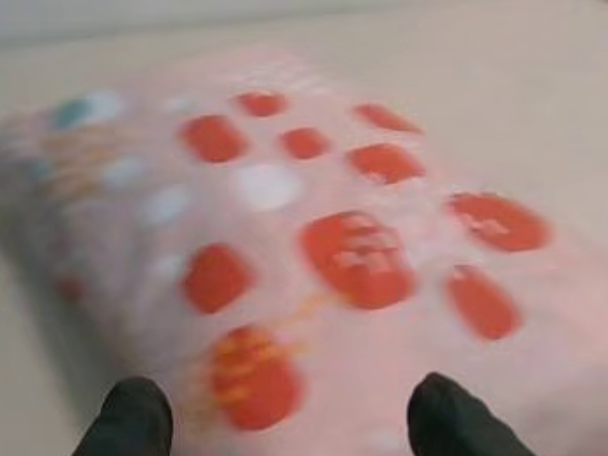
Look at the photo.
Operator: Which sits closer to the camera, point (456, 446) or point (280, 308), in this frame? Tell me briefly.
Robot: Point (456, 446) is nearer the lens.
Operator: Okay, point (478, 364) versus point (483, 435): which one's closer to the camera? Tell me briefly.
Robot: Closer: point (483, 435)
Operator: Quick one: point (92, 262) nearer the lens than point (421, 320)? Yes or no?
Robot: no
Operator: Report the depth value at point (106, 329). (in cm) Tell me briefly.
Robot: The depth is 54.4 cm.
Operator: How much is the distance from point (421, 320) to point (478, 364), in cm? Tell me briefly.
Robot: My estimate is 4.3 cm.
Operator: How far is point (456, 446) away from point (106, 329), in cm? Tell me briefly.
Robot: They're about 48.9 cm apart.
